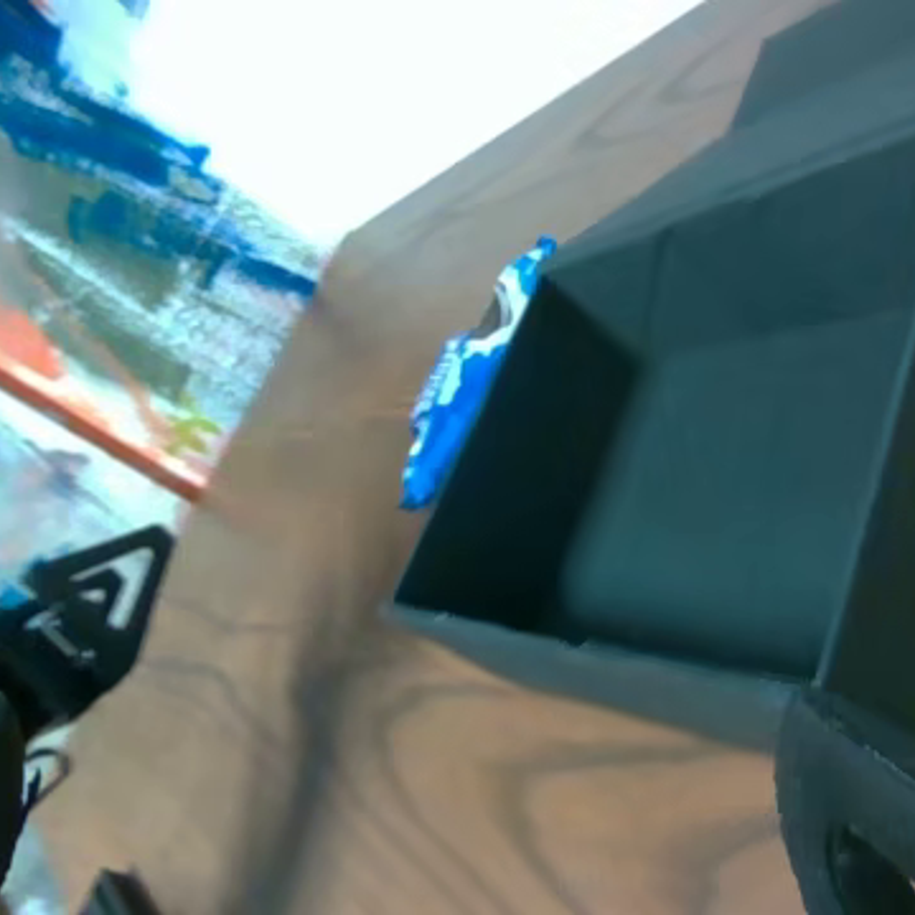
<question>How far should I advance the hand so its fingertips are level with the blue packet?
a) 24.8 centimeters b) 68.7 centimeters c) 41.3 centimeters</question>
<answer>c</answer>
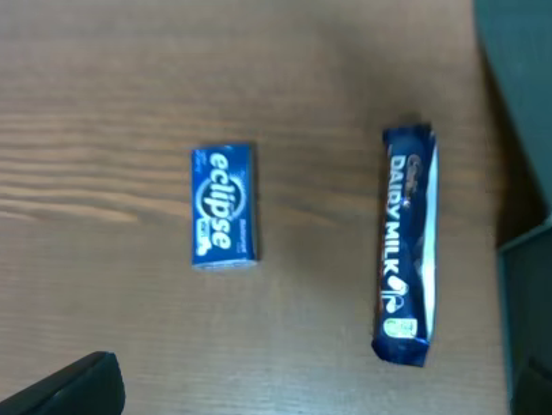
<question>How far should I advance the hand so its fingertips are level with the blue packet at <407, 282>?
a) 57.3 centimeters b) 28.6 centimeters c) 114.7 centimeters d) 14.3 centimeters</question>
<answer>d</answer>
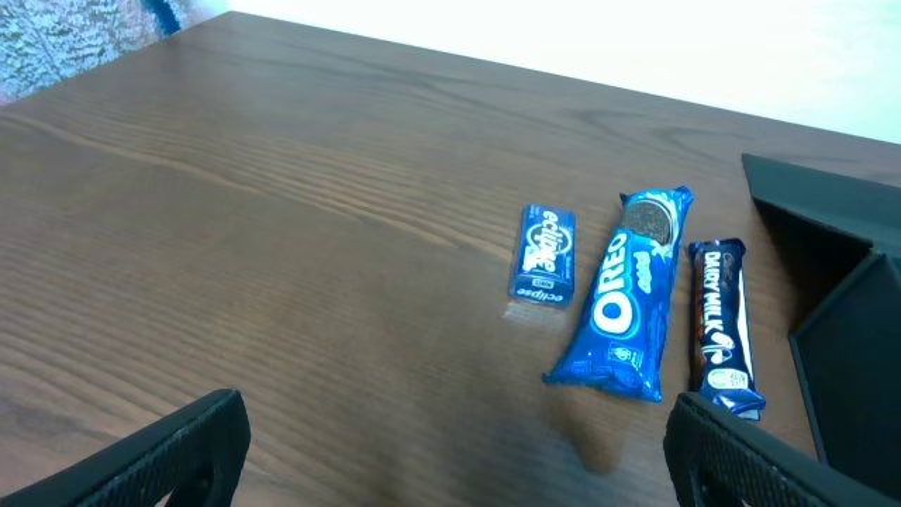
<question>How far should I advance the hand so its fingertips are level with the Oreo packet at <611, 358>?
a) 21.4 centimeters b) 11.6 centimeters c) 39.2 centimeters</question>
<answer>b</answer>
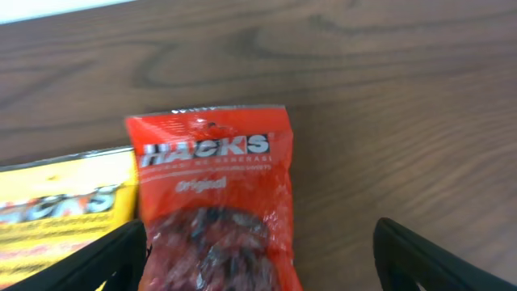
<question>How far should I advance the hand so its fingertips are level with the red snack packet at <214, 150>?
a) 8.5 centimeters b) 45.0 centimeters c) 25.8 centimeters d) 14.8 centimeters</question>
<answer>a</answer>
